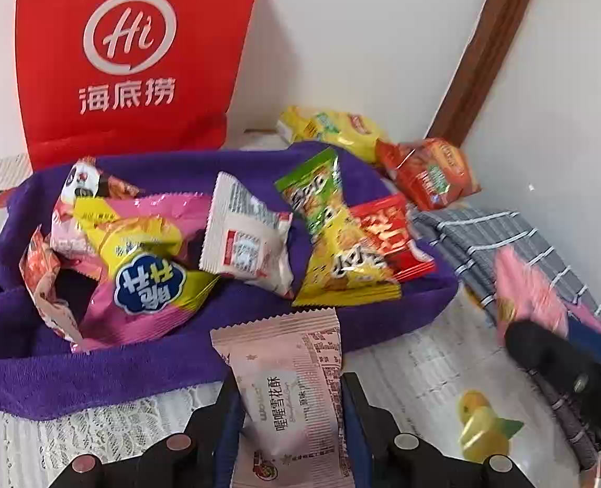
1. What's the distance from my viewpoint to the surface at (482, 285)?
A: 49.0 centimetres
B: 28.6 centimetres
B
2. Estimate the distance from the camera to the flat pale-pink packet seen at (291, 407).
A: 9.7 centimetres
B: 18.2 centimetres
A
3. Pick the farther one: the surface at (333, 301) or the purple tray seen at (98, 365).
A: the purple tray seen at (98, 365)
B: the surface at (333, 301)
B
4. How far is the surface at (133, 210) from me, looking through this camera?
A: 32.7 centimetres
B: 18.3 centimetres
B
5. the depth at the surface at (423, 456)?
A: 11.0 centimetres
B: 6.4 centimetres
C: 3.7 centimetres
B
6. please estimate depth for the surface at (353, 230)
A: 13.5 centimetres
B: 36.8 centimetres
C: 22.2 centimetres
D: 8.1 centimetres
C
7. Estimate depth: the surface at (549, 179).
A: 30.7 centimetres
B: 97.0 centimetres
C: 45.1 centimetres
D: 66.1 centimetres
C
8. From the camera, how far is the surface at (499, 278)?
A: 11.1 centimetres
B: 23.9 centimetres
C: 5.2 centimetres
A
